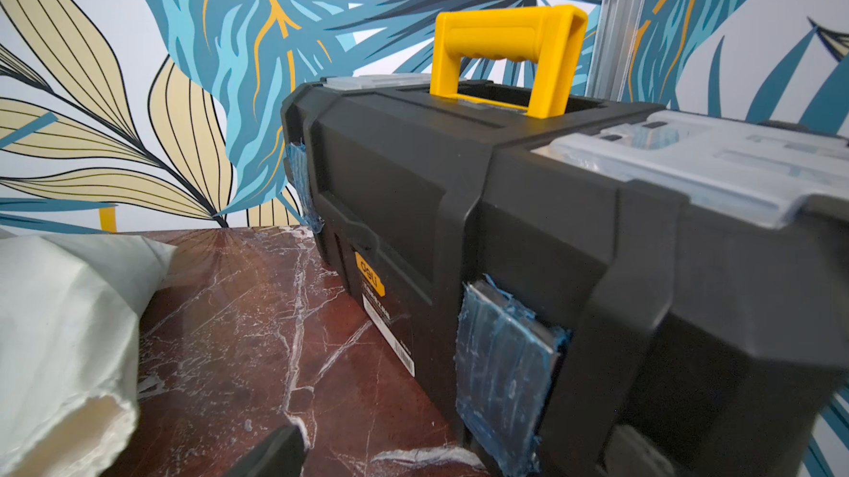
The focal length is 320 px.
The end effector reaches the black toolbox @ column 549, row 223 with its fingertips after moving 3.1 cm to the right, 4.9 cm up and 4.0 cm forward.
